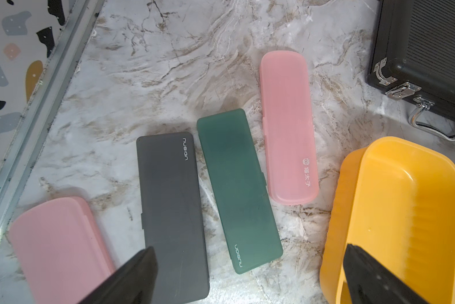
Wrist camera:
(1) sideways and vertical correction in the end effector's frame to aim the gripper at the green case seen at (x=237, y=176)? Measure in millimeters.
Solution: 18 millimeters left, 63 millimeters down.
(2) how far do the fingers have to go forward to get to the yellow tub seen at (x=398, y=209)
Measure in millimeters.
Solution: ~180 millimeters.
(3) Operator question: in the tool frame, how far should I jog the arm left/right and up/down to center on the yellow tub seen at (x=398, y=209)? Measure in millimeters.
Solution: 245 millimeters right, 142 millimeters down.
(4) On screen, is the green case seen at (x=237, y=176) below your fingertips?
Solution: No.
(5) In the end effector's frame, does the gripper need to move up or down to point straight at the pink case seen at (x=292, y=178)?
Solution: Down.
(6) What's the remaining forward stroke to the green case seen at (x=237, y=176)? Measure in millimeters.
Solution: ~154 millimeters.
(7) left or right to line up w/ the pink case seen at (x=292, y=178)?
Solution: Right.
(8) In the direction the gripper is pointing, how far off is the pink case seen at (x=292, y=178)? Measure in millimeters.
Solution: ~172 millimeters.
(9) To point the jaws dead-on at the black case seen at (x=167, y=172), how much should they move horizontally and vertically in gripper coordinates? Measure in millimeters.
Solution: 103 millimeters left, 48 millimeters down.
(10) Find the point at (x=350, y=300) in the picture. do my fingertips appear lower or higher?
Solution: Higher.
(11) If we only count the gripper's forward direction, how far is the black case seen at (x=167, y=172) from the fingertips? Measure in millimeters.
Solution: ~142 millimeters.
